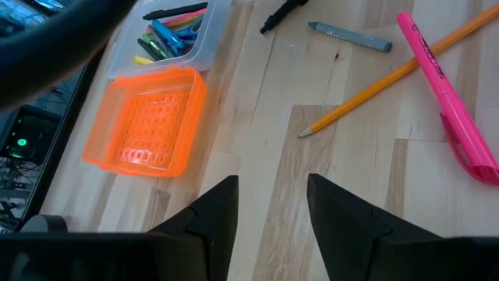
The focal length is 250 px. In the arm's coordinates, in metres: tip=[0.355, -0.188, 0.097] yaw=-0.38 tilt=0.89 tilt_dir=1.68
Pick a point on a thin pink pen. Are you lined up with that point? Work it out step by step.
Thin pink pen: pixel (479, 162)
Where the gripper would land if it went straight down: (334, 214)
Offset right in the image ≈ 0.092 m
Offset up in the image ≈ 0.021 m
Image right, in the arm's axes = (cos(yaw), sin(yaw)) = (cos(-0.38), sin(-0.38)) = (0.929, -0.371)
Image up, in the arm's axes = (-sin(yaw), cos(yaw)) = (0.371, 0.929)
Move = offset right * image right + offset up * image up = 0.092 * (0.929, -0.371) + 0.021 * (0.371, 0.929) = (0.093, -0.015) m
Goal = tip + move = (0.355, -0.188) + (0.093, -0.015) = (0.448, -0.203) m
Distance to move = sqrt(0.093^2 + (-0.015)^2) = 0.094 m
Lined up (within 0.02 m)? 0.094 >= 0.02, so no
